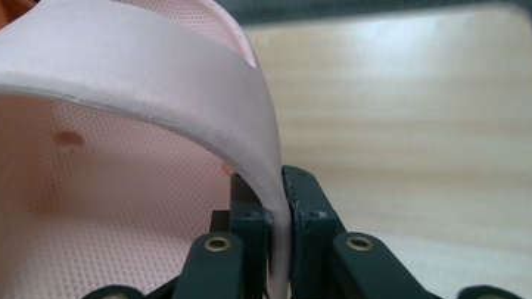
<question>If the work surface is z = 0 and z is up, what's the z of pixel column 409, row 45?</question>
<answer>approximately 0.0 centimeters</answer>
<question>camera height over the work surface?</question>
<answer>approximately 21.0 centimeters</answer>
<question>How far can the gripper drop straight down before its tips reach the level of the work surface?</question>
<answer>approximately 10.8 centimeters</answer>
